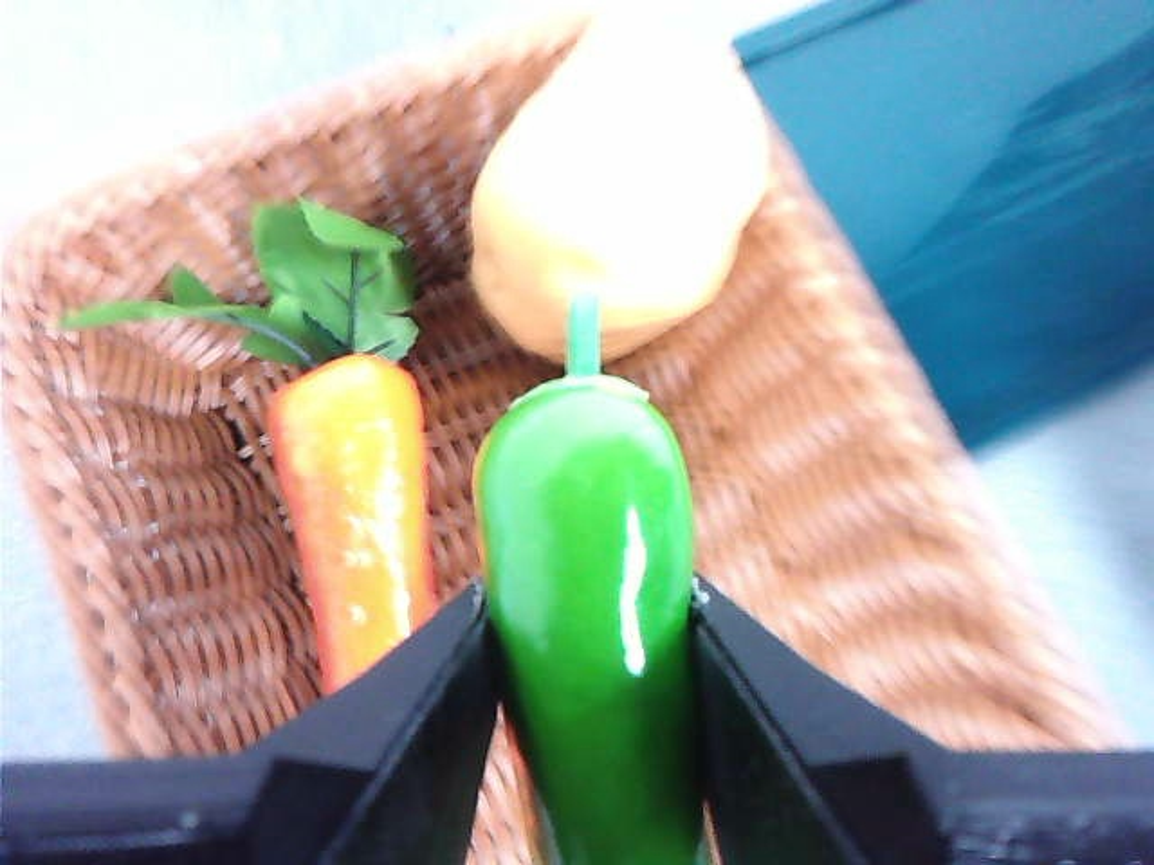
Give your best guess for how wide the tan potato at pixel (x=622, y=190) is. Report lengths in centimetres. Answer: 6.8 cm
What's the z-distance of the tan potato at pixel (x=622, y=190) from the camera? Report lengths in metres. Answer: Roughly 0.191 m.
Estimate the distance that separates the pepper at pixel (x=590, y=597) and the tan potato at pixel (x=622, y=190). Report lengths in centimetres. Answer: Around 11.9 cm.
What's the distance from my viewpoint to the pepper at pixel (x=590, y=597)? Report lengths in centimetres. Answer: Depth: 10.0 cm.
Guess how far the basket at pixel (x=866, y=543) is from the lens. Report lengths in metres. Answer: Somewhere near 0.214 m.
